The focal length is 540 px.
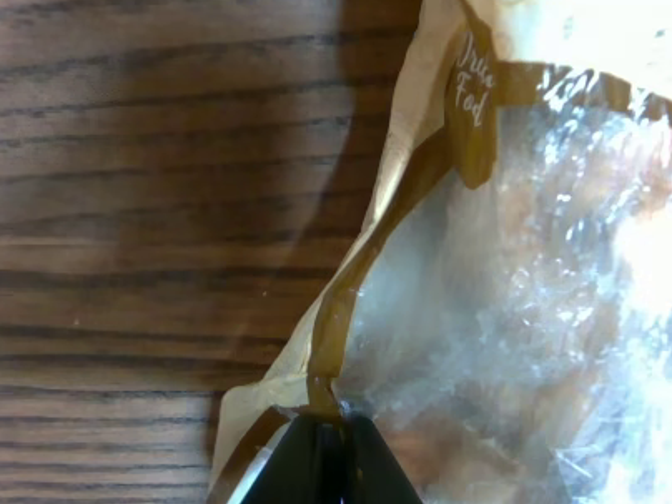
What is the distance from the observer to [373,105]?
0.09 m

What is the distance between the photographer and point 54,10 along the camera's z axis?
0.08 metres

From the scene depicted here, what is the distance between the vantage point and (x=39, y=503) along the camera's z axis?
0.341 feet

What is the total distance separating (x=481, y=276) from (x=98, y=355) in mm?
69

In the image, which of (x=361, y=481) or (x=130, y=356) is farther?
(x=130, y=356)

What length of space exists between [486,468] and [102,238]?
8.3cm

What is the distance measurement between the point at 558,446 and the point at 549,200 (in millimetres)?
49

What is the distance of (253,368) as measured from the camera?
100 mm

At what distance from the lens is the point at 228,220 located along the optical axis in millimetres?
92

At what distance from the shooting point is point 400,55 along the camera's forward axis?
8.7 centimetres

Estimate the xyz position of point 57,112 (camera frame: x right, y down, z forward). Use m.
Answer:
(-0.044, -0.022, 0.084)

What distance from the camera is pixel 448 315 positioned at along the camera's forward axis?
0.10 m

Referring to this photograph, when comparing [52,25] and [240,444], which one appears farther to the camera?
[240,444]

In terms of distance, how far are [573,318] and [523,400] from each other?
0.02m

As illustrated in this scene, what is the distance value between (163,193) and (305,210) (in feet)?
0.08

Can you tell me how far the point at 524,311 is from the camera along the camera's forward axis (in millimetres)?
96

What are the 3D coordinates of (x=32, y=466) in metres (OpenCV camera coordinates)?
(-0.058, 0.041, 0.101)

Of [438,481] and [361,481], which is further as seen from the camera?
[438,481]

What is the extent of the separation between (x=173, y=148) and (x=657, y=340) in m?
0.09

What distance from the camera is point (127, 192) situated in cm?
8.9

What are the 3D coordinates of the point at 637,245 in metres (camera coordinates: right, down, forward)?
(0.054, -0.001, 0.096)
